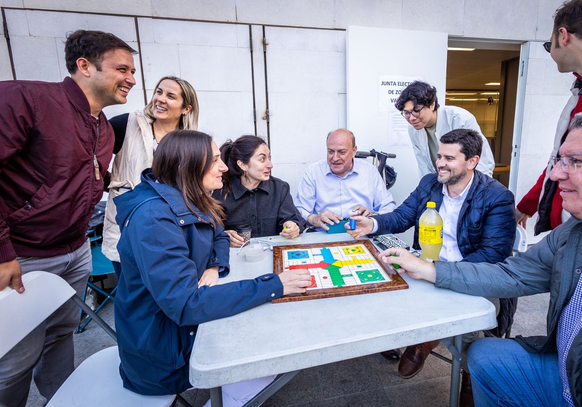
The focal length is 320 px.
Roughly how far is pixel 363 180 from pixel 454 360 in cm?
169

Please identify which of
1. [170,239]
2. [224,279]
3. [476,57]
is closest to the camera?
[170,239]

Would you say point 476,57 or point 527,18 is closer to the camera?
point 527,18

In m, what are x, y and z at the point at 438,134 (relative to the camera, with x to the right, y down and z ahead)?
(1.24, -0.58, 2.66)

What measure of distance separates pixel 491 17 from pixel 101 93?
14.2 ft

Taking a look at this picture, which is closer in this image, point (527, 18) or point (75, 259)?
point (75, 259)

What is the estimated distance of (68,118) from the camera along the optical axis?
1.47m

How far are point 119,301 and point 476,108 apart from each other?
14.0 metres

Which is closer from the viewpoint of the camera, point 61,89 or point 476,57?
point 61,89

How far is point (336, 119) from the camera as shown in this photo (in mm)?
3576

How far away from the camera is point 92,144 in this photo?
5.30 ft

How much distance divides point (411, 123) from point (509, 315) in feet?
5.14

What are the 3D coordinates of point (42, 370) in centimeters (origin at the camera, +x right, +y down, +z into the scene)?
(-130, 88, 165)

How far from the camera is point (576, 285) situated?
112cm

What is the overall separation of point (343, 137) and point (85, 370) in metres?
2.16

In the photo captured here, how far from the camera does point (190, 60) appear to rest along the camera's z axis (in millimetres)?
3154

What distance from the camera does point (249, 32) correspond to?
3227 millimetres

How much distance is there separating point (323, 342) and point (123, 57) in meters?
1.67

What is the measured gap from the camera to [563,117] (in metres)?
1.86

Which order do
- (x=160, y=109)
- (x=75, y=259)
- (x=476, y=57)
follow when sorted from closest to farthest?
(x=75, y=259) → (x=160, y=109) → (x=476, y=57)

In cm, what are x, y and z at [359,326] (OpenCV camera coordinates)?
(21, 38, 98)

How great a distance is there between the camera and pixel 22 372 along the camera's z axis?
1313 mm

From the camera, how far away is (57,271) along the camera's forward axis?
1.56 m
